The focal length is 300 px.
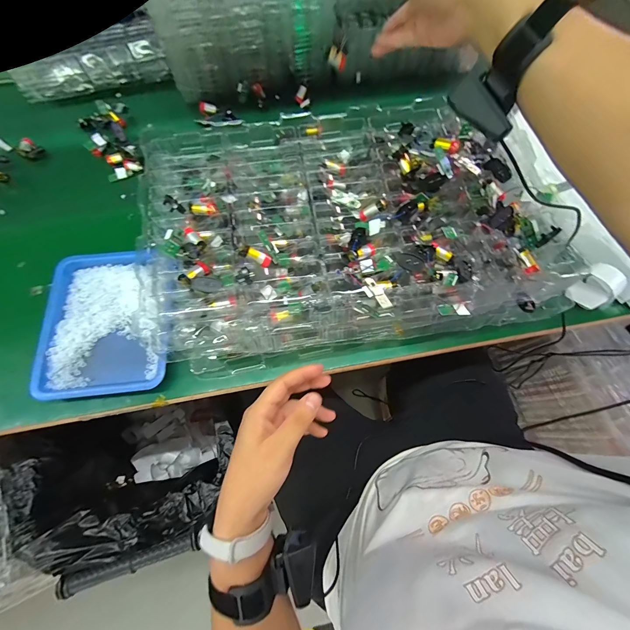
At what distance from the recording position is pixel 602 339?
0.711m

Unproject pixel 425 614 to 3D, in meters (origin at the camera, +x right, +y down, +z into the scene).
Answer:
(0.075, 0.204, 0.204)

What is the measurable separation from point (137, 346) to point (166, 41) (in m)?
0.548

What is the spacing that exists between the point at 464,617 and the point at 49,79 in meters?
1.009

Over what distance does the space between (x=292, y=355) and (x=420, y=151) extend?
34.1 centimetres

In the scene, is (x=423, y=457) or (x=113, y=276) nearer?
(x=423, y=457)

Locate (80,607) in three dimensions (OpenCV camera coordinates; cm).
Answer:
(-90.7, 113.0, 116.2)

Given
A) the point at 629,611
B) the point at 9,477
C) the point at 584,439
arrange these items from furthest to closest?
the point at 584,439, the point at 9,477, the point at 629,611

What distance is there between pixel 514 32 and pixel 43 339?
645 millimetres

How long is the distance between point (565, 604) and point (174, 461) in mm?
863

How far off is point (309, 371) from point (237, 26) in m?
0.616

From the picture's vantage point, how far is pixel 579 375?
2.337 ft

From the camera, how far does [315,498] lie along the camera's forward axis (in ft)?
1.588

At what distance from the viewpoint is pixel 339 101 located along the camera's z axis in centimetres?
67.5

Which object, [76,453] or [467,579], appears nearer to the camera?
[467,579]

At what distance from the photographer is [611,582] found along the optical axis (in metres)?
0.177

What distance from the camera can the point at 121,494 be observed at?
0.649 meters

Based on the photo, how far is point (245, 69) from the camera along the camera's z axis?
0.612 meters

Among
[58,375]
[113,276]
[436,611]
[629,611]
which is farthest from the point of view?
[113,276]

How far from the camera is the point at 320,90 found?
2.165 ft

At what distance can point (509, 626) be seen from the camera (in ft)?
0.580

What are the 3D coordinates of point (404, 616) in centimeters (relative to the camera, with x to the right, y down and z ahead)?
(6.3, 21.3, 21.2)

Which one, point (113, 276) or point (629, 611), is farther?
point (113, 276)
